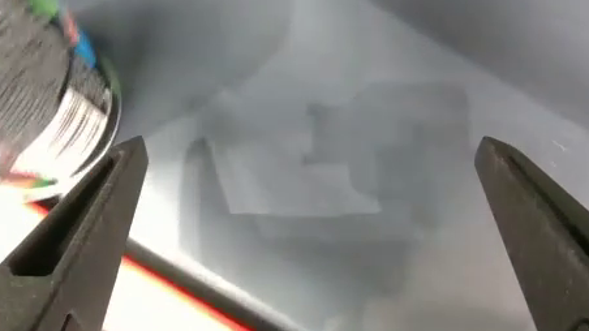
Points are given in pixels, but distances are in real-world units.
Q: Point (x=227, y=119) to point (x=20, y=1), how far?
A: 3 inches
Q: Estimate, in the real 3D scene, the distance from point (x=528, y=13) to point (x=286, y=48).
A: 5 inches
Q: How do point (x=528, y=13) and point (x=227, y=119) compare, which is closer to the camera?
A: Point (x=227, y=119)
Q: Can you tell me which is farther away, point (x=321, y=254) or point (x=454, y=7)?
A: Point (x=454, y=7)
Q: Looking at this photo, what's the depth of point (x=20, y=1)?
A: 4 inches
